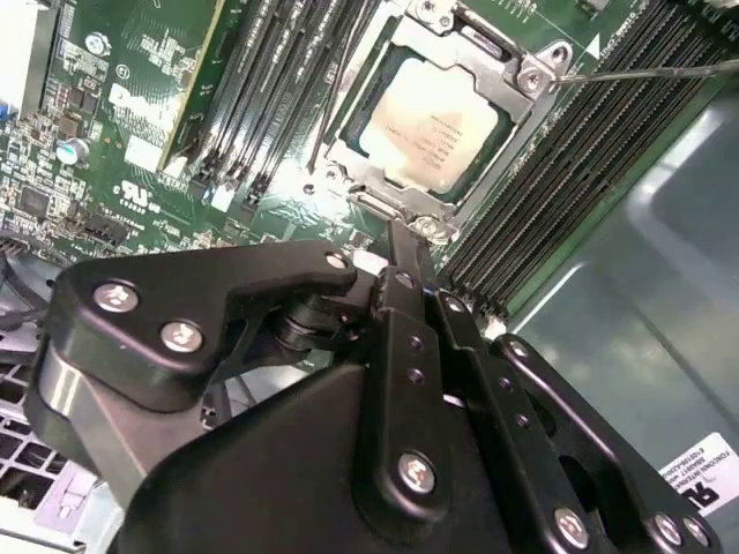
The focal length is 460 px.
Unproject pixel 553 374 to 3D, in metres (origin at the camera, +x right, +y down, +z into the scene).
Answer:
(0.047, 0.025, 0.114)

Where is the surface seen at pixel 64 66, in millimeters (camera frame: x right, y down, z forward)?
(-115, -79, 172)

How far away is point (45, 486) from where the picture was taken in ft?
0.664

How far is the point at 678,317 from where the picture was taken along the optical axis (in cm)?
15.3

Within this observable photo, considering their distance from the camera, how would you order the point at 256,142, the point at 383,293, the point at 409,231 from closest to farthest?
the point at 383,293
the point at 409,231
the point at 256,142

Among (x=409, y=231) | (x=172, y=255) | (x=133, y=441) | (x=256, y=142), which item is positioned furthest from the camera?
(x=256, y=142)

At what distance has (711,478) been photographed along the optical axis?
123 mm

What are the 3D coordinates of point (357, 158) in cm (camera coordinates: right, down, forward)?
(-0.4, -4.7, 18.4)

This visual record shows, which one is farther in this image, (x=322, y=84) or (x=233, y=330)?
(x=322, y=84)

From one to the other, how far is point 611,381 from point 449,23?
0.466ft

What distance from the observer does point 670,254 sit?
0.168 m

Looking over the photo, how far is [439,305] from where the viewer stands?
0.126 metres

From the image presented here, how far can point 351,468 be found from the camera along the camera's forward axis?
0.066 m

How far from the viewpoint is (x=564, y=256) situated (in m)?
0.213

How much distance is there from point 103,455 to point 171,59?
15.5 cm

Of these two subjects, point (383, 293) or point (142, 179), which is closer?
point (383, 293)

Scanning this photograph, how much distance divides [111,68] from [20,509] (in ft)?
0.612

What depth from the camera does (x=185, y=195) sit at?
0.199 meters

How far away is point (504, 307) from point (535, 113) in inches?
3.53

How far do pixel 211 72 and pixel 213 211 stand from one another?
0.065m

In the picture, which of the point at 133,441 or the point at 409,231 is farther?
the point at 409,231

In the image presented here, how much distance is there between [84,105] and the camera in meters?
0.178

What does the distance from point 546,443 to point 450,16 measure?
0.146 meters
